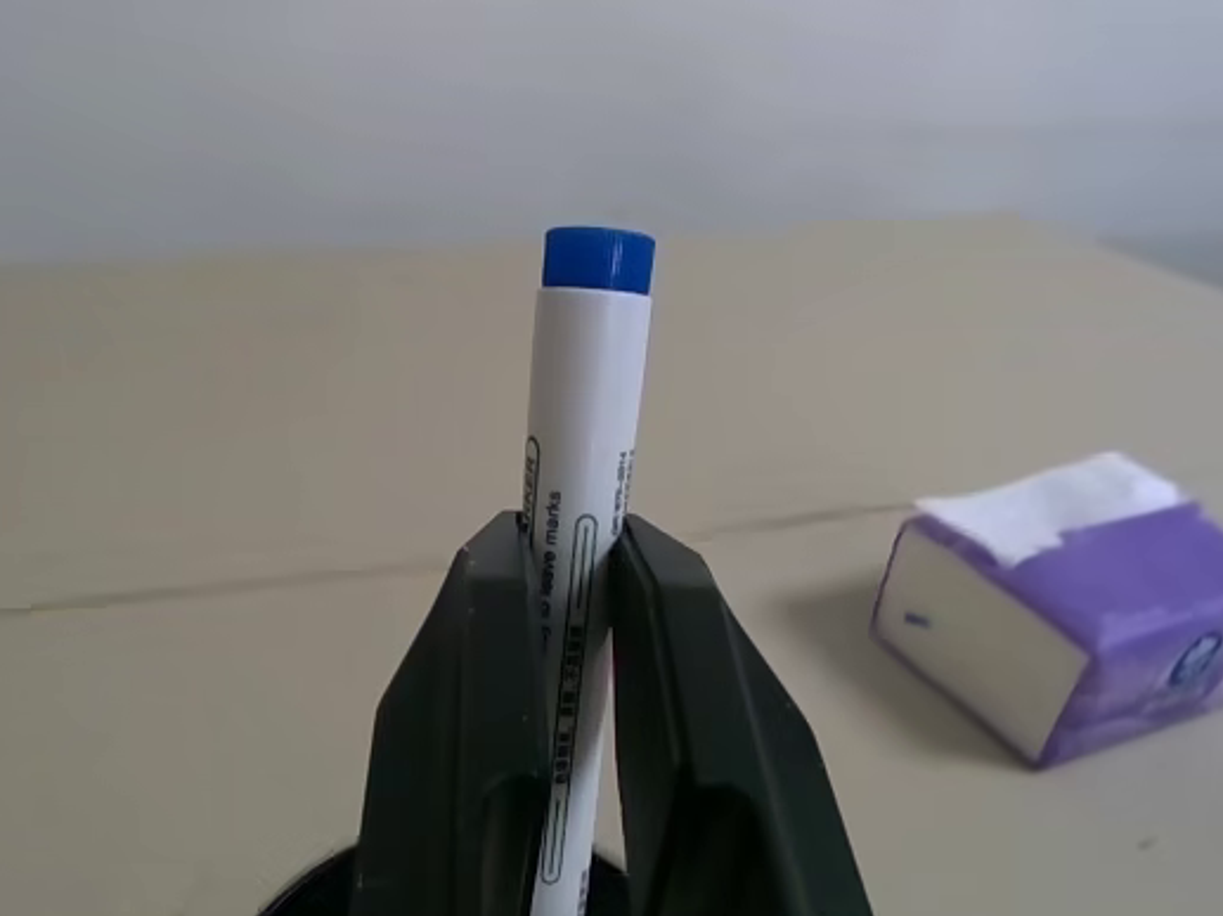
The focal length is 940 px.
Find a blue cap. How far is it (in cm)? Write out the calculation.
Pixel: (583, 256)
Opposite edges: (546, 255), (652, 263)
Size in pixels = sqrt((652 - 546)^2 + (263 - 255)^2) = 106 px
True size ≈ 1.4 cm
Distance = focal length * true size / size in pixels = 940 * 1.4 / 106 = 12.4 cm
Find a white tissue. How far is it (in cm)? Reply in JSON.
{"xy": [1018, 519], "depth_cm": 36.5}
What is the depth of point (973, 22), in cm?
96.2
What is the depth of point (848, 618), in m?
0.422
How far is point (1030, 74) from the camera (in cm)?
100.2
